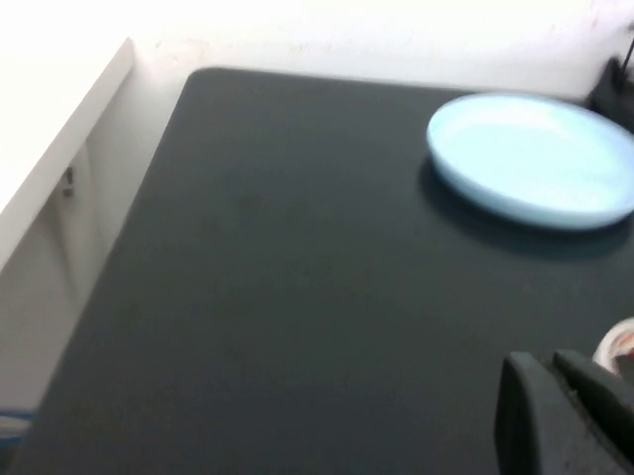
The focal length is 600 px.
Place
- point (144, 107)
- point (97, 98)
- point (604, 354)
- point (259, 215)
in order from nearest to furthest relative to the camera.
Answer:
point (604, 354), point (259, 215), point (97, 98), point (144, 107)

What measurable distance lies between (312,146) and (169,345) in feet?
0.821

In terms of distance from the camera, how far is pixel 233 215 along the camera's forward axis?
43.2 centimetres

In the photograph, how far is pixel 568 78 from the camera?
2.152 ft

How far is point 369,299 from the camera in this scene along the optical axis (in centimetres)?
37.7

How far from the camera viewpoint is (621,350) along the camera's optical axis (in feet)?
1.179

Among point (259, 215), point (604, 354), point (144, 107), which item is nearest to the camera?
point (604, 354)

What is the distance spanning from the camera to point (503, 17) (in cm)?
61.9

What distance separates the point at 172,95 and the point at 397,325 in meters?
0.423

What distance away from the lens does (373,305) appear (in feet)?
1.225

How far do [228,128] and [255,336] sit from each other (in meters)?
0.250

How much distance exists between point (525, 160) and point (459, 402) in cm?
28.8

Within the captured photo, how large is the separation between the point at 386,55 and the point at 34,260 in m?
0.432

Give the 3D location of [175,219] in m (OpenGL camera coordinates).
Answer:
(-0.097, 0.019, -0.423)

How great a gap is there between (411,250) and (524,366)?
32.0cm

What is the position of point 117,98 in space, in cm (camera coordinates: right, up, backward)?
(-21.6, 16.3, -66.5)

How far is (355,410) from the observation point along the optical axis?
31.0 centimetres

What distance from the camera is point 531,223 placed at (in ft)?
1.507

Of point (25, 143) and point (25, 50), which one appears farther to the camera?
point (25, 50)

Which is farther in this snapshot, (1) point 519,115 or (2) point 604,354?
(1) point 519,115

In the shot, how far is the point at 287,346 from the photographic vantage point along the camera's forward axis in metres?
0.340

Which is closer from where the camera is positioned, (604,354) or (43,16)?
(604,354)

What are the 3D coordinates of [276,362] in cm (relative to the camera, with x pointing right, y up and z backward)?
(-2.0, -6.5, -33.0)
